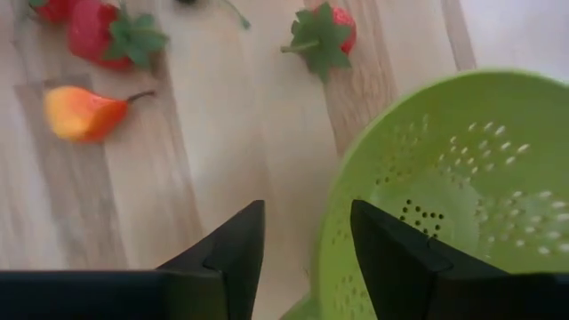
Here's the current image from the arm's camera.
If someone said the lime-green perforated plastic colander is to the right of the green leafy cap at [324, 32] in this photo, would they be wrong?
no
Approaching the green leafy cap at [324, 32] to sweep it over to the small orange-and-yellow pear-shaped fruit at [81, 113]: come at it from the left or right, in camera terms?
right
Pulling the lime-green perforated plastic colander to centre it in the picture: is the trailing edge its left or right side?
right
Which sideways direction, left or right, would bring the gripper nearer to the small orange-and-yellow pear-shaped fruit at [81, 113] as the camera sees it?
left
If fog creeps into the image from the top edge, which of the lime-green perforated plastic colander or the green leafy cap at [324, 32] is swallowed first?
the green leafy cap
